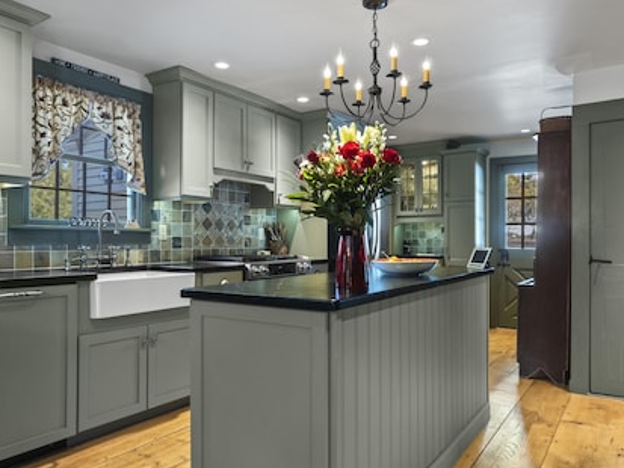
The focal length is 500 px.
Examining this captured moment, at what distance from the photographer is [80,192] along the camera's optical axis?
350 centimetres

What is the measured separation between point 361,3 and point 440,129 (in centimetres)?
333

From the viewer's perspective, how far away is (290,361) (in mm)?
1630

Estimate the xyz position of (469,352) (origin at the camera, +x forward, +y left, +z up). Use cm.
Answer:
(272, -86, -65)

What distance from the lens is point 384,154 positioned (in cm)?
195

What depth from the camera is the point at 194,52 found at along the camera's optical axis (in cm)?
339

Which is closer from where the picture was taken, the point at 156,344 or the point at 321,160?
the point at 321,160

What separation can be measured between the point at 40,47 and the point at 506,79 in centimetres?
336

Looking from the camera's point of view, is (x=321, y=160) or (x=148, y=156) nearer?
(x=321, y=160)

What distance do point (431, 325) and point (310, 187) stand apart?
0.84m

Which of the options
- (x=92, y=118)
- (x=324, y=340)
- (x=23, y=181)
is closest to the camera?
(x=324, y=340)

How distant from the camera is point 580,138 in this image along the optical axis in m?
3.69

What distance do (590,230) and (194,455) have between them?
125 inches

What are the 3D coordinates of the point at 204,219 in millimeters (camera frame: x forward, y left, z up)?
(4281, 919, 123)

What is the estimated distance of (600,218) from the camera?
3615mm

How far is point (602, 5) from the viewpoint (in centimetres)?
268

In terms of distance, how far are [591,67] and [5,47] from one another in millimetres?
3815

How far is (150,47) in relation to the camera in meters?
3.31

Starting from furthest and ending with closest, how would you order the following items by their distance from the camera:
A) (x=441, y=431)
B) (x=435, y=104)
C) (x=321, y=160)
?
(x=435, y=104) → (x=441, y=431) → (x=321, y=160)

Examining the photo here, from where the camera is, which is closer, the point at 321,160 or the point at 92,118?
the point at 321,160

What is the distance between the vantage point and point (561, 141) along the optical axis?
12.6ft

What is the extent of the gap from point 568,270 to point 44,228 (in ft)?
12.2

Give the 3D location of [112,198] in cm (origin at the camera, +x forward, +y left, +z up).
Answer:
(370, 147, 26)
